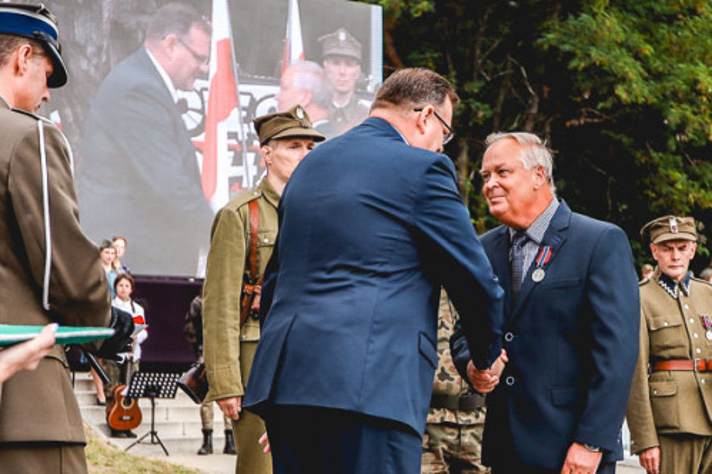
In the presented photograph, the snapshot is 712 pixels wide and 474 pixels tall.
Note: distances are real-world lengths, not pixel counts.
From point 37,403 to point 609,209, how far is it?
28978 millimetres

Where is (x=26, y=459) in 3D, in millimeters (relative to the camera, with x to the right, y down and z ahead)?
(-886, 598, 3454)

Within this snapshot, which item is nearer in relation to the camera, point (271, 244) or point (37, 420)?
point (37, 420)

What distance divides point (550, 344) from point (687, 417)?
8.74 feet

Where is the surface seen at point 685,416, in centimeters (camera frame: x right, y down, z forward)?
(182, 99, 693)

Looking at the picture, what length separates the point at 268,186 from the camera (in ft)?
19.5

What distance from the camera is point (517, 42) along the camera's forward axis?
90.8 ft

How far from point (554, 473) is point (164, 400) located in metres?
12.9

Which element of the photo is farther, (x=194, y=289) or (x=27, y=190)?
(x=194, y=289)

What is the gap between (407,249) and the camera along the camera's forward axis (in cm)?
400

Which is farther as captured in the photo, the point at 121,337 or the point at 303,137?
the point at 303,137

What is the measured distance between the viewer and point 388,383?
3.85 meters

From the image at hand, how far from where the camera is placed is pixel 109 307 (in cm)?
363

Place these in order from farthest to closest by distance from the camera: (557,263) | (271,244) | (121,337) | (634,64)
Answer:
(634,64)
(271,244)
(557,263)
(121,337)

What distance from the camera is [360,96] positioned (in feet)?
65.8

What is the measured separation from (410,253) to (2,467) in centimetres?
138

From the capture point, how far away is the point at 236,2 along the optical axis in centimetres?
1887

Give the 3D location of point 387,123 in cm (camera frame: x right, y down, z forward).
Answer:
(10, -37, 423)

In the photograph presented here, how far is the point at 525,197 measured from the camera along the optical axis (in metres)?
4.77

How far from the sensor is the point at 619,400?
442 centimetres

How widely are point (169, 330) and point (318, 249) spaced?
13339 millimetres

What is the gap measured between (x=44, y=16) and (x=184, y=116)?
1439cm

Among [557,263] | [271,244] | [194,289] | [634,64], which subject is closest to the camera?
[557,263]
